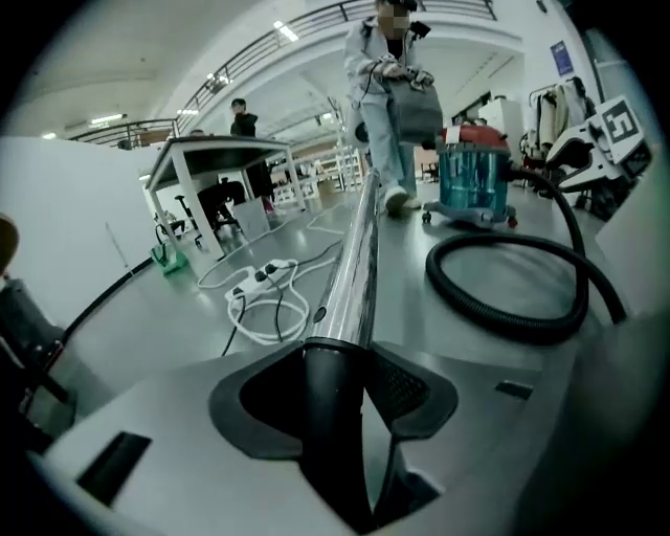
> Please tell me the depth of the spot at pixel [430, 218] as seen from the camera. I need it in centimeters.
Depth: 68.4cm.
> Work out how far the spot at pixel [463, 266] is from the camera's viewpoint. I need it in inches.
It's about 14.8in away.
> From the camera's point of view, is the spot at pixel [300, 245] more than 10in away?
Yes.
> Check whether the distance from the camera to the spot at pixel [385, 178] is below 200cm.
Yes.
